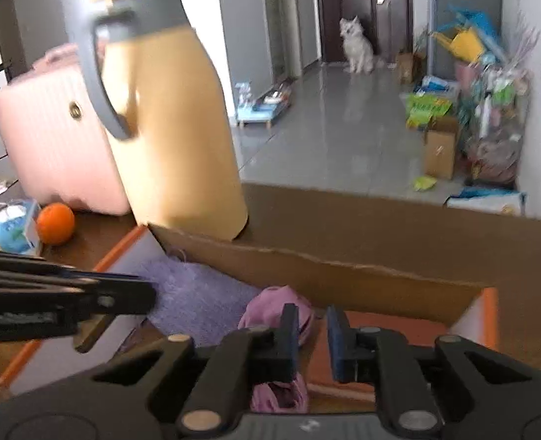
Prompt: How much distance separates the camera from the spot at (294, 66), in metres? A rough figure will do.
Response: 3.68

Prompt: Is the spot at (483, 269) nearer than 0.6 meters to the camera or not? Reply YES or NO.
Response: YES.

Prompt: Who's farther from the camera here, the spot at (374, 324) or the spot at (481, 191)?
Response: spot at (481, 191)

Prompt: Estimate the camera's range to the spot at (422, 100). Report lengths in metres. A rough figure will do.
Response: 2.23

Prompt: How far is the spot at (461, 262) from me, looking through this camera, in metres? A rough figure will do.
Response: 0.35

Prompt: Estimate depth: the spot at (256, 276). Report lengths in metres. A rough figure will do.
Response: 0.32

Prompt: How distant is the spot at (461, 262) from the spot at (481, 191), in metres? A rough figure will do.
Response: 1.10

